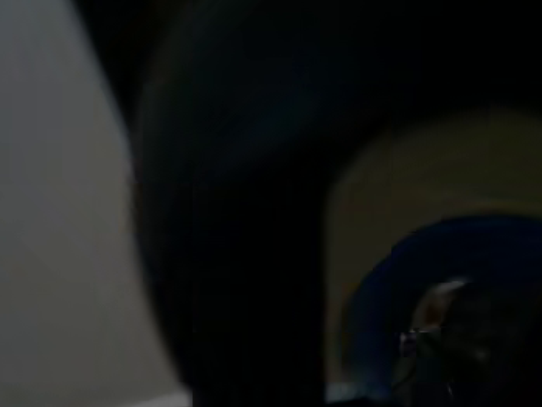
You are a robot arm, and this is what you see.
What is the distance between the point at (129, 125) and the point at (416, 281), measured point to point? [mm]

about 309 millimeters

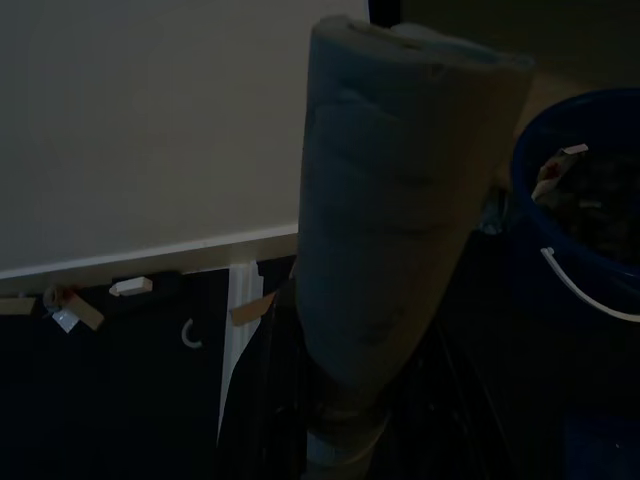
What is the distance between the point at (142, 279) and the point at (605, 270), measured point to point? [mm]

about 628 millimeters

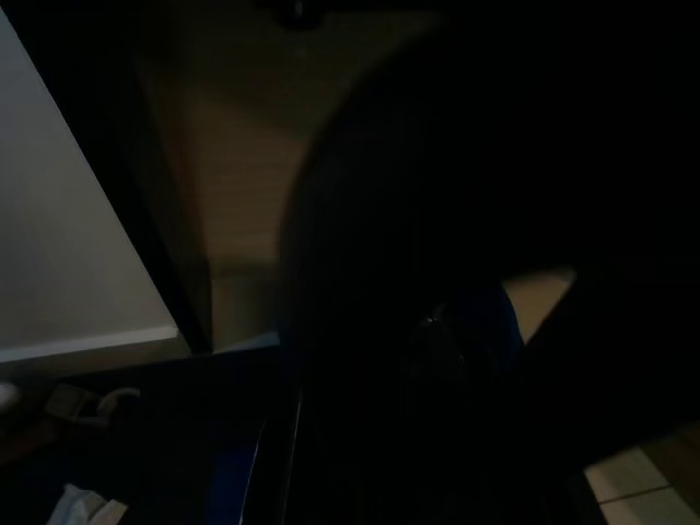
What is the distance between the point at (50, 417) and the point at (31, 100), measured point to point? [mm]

about 425 millimeters

